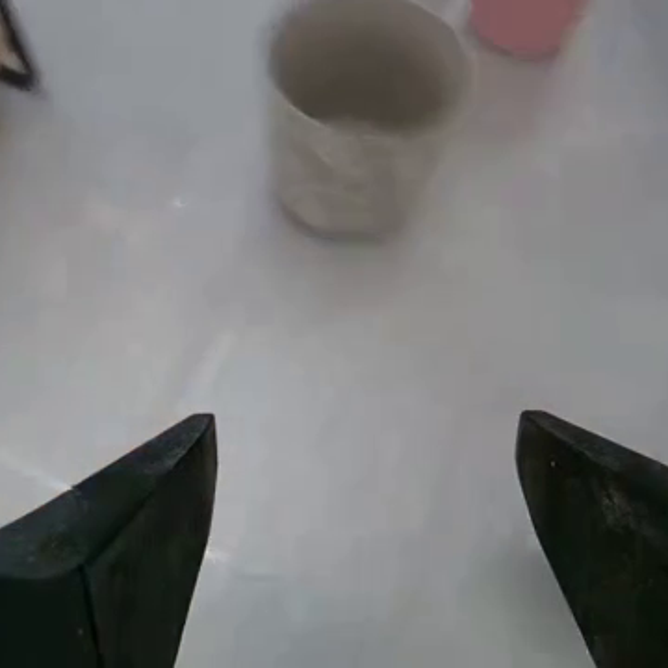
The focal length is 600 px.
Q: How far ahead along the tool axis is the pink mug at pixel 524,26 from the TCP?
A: About 352 millimeters
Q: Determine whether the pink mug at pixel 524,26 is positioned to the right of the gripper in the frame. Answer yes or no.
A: Yes
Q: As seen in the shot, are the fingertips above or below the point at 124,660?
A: Above
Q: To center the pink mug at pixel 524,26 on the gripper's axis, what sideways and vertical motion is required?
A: 133 millimeters right / 117 millimeters up
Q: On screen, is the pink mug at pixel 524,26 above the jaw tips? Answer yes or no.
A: Yes
